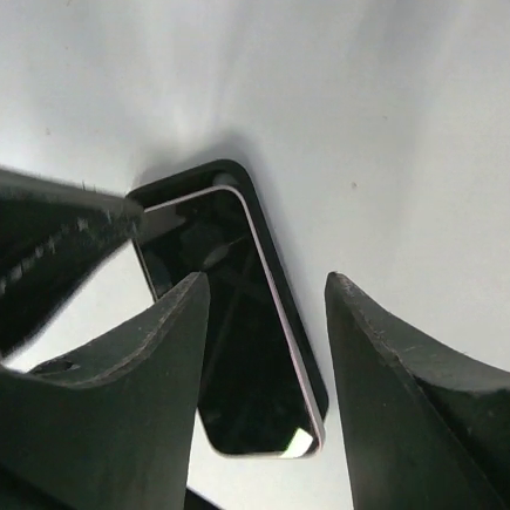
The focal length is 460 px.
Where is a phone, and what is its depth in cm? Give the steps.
Location: (263, 395)
Edge pixels: (179, 174), (279, 456)
Span in the image = √((279 - 179)² + (456 - 174)²) = 299 px
Physical span ≈ 15.6 cm
Distance = focal length × physical span / span in the image = 460 × 15.6 / 299 = 24.0 cm
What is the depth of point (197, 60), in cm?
21.8
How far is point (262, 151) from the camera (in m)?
0.218
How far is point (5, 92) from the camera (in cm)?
26.9
